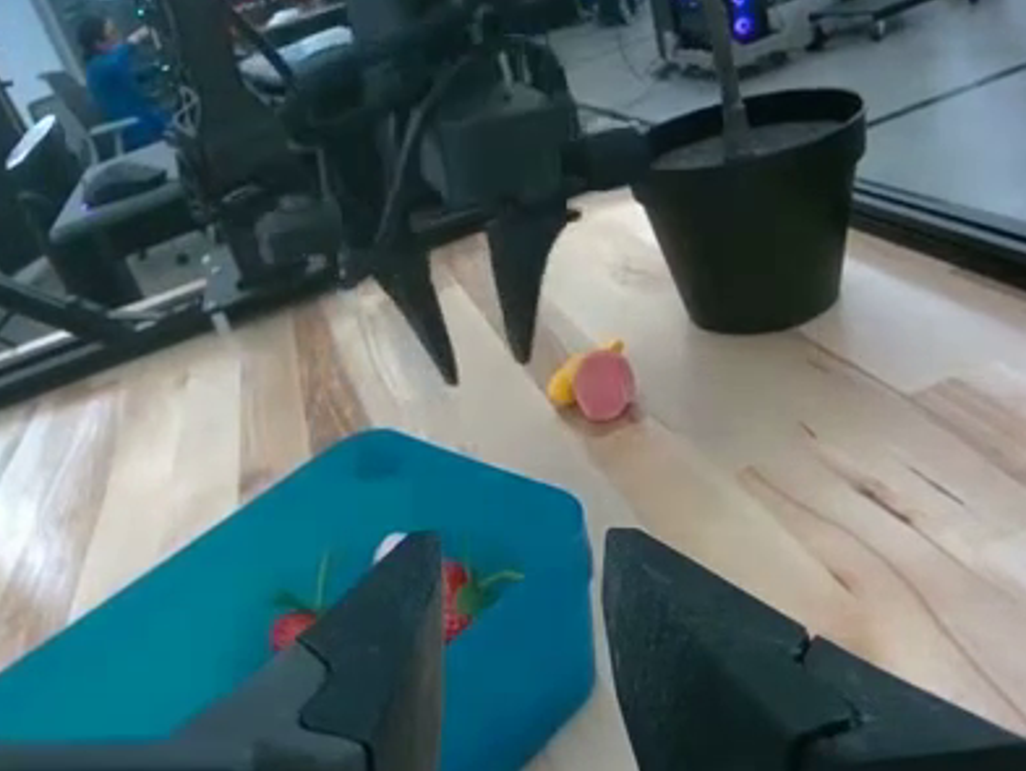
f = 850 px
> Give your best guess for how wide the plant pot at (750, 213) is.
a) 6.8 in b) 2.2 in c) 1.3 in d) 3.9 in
d)
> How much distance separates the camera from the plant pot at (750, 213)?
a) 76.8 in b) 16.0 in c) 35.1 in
b)
